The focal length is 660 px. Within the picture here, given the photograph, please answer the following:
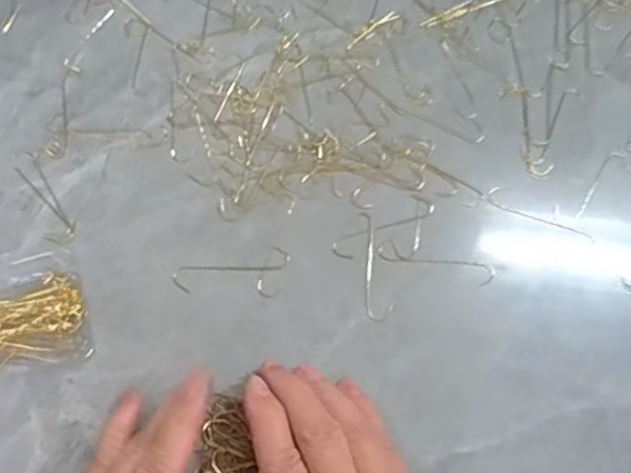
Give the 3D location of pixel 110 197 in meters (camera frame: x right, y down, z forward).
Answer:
(-0.117, -0.022, 0.368)

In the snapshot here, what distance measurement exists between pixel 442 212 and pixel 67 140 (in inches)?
8.86

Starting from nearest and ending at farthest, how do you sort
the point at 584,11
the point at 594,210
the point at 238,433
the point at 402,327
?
the point at 238,433 → the point at 402,327 → the point at 594,210 → the point at 584,11

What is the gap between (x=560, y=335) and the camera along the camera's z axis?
14.00 inches

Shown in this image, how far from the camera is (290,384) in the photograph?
31.0 cm

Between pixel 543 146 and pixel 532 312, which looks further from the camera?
pixel 543 146

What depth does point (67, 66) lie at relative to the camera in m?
0.403

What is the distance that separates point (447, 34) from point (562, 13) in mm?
82

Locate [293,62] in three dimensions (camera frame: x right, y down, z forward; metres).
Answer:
(-0.014, -0.110, 0.414)

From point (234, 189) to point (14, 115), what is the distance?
14.5 cm

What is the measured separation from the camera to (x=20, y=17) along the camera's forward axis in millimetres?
416

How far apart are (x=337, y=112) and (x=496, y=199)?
10.7 centimetres

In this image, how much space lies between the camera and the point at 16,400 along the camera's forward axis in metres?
0.320

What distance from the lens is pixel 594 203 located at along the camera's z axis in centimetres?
39.0

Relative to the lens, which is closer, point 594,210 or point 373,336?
point 373,336

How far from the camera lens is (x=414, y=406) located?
0.334m

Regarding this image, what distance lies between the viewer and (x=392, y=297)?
14.01 inches

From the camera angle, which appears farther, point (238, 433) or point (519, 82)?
point (519, 82)

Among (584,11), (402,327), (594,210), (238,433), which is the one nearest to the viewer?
(238,433)

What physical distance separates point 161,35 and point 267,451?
0.270 meters

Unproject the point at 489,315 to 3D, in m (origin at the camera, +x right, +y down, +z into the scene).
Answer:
(0.093, 0.042, 0.357)

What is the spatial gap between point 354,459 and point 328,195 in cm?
15.1

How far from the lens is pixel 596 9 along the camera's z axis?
1.477 ft
